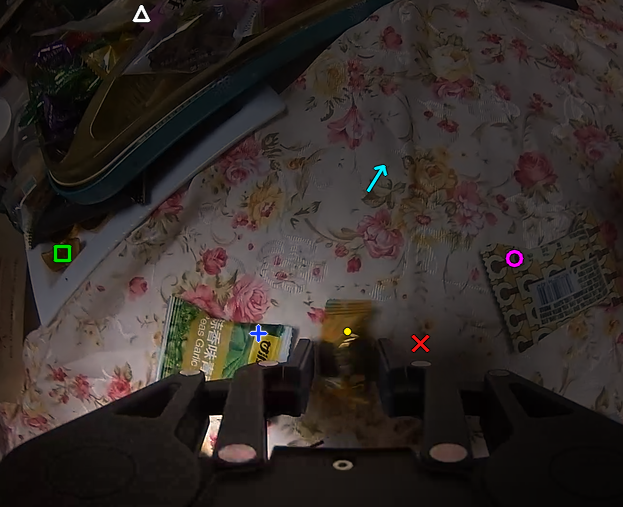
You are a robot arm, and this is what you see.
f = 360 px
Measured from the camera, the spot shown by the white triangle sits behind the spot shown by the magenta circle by 3.1 cm.
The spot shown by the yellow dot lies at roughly 16.6 cm from the camera.
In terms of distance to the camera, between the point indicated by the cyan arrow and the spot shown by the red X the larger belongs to the point indicated by the cyan arrow.
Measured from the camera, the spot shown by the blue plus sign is 16.8 cm away.
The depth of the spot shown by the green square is 21.0 cm.
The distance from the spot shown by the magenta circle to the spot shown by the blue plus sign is 12.5 cm.
